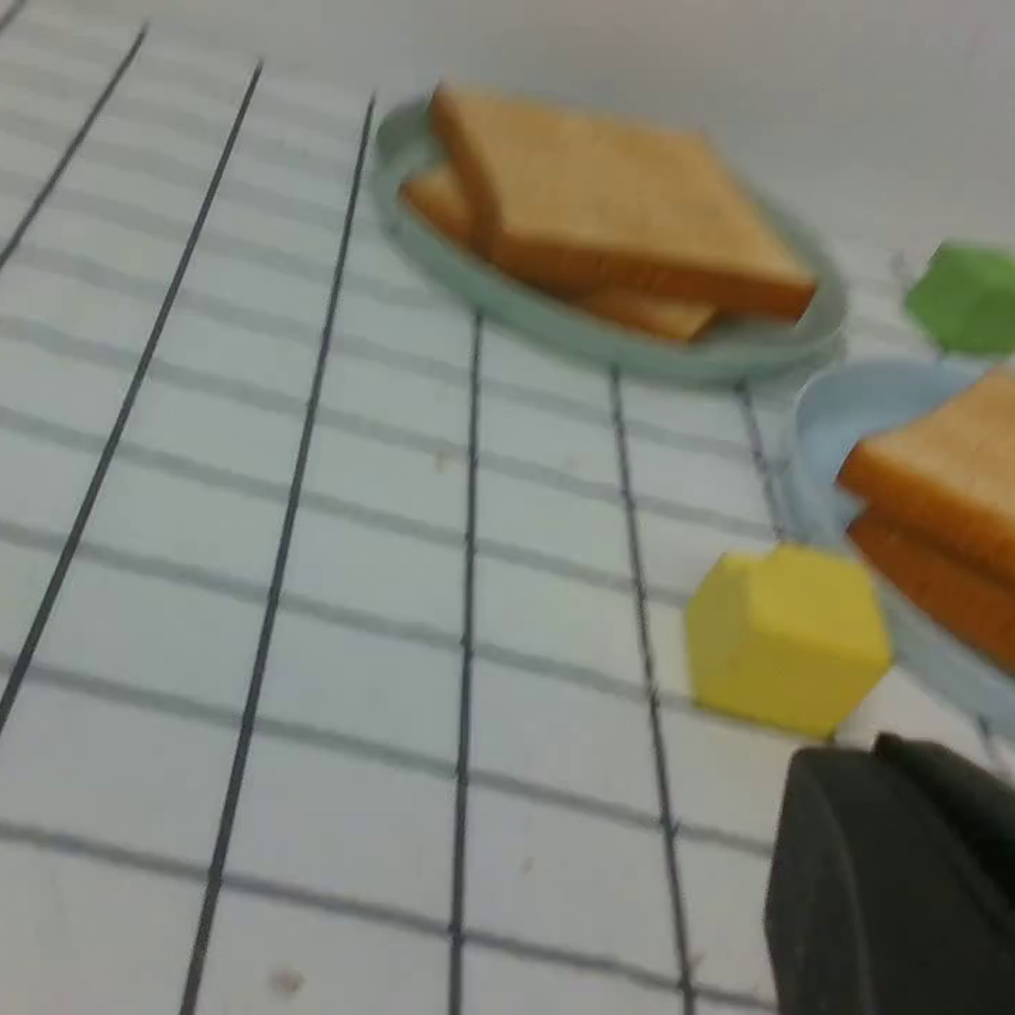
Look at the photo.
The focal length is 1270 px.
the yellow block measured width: 5.2 cm
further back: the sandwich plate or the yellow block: The sandwich plate
